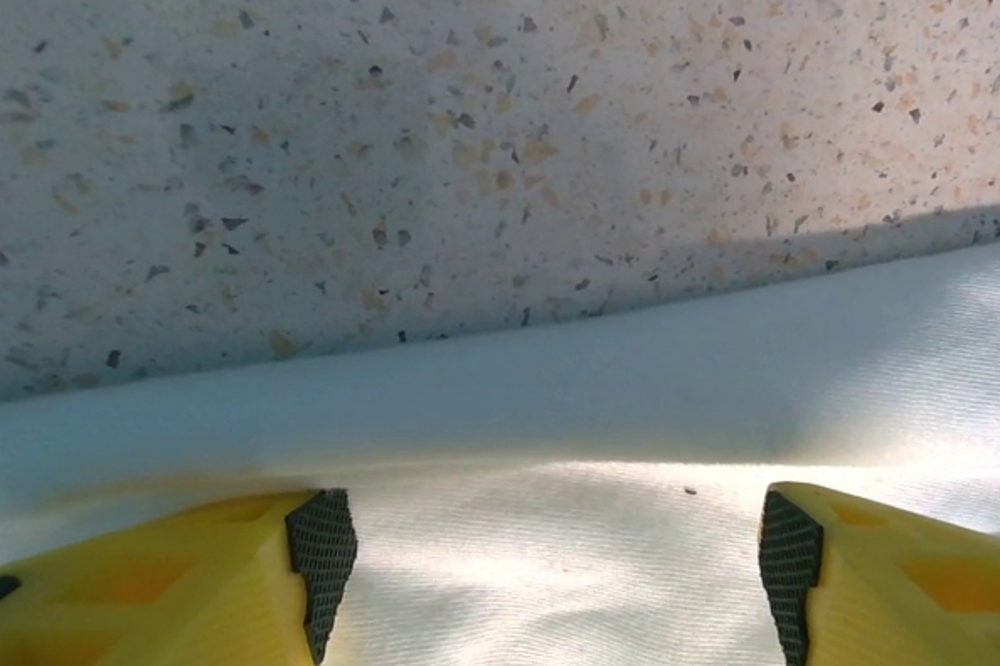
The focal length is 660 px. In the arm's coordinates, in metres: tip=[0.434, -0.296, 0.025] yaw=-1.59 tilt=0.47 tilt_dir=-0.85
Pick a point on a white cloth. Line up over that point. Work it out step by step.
White cloth: pixel (674, 426)
Spot straight below the gripper: (532, 491)
Gap right in the image: about 0.021 m
Gap up in the image: about 0.010 m
Image right, in the arm's axes = (cos(yaw), sin(yaw)) = (cos(-1.59), sin(-1.59)) = (-0.019, -1.000)
Image up, in the arm's axes = (-sin(yaw), cos(yaw)) = (1.000, -0.019)
Move = gap right * image right + gap up * image up = 0.021 * (-0.019, -1.000) + 0.010 * (1.000, -0.019) = (0.010, -0.021) m
Goal = tip + move = (0.434, -0.296) + (0.010, -0.021) = (0.444, -0.317) m
Distance to move = sqrt(0.010^2 + (-0.021)^2) = 0.023 m
Lined up to begin with (within 0.02 m)? 0.023 >= 0.02, so no
